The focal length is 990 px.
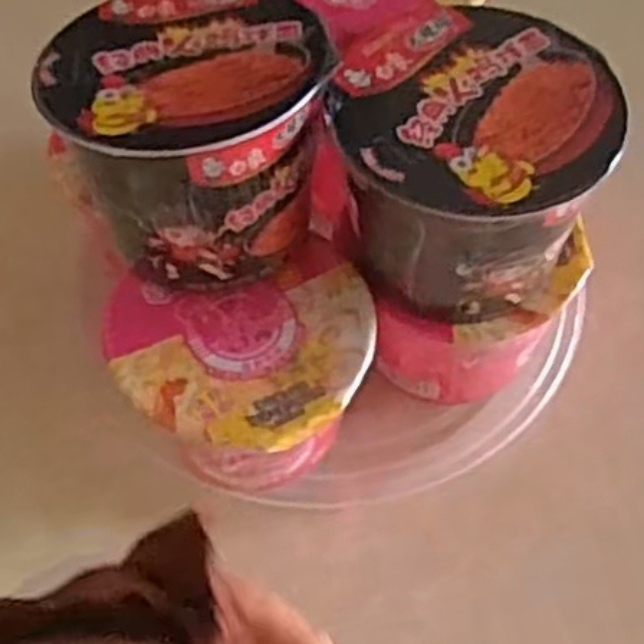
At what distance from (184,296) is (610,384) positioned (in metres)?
0.20

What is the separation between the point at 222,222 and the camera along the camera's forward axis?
0.34 meters

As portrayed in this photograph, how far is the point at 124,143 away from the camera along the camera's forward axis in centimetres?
31.4

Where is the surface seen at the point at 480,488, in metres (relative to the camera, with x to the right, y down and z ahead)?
(0.066, 0.069, 0.411)

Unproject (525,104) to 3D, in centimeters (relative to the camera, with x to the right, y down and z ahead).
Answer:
(6.9, -7.3, 33.6)

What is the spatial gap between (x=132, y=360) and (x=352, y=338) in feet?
0.26

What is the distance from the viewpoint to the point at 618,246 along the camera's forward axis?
1.635ft

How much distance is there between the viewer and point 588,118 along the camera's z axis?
33.0cm

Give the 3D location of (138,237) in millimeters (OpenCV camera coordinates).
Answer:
(-65, -30, 351)

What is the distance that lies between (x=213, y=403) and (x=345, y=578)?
97 mm

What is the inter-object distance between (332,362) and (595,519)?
0.452ft

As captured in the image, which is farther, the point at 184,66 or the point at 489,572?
the point at 489,572

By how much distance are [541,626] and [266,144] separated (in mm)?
213

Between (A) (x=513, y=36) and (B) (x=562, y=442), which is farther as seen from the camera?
(B) (x=562, y=442)

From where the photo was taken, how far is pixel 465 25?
1.169 feet

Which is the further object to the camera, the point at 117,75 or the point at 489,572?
the point at 489,572

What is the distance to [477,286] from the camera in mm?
349

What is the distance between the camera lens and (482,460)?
41.6cm

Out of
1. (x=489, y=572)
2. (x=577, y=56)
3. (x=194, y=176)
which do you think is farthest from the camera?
(x=489, y=572)

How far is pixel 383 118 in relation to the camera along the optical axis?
33.3cm

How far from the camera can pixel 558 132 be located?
12.86 inches

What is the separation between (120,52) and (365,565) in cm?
21.5

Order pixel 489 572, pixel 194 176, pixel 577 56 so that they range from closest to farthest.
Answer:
1. pixel 194 176
2. pixel 577 56
3. pixel 489 572
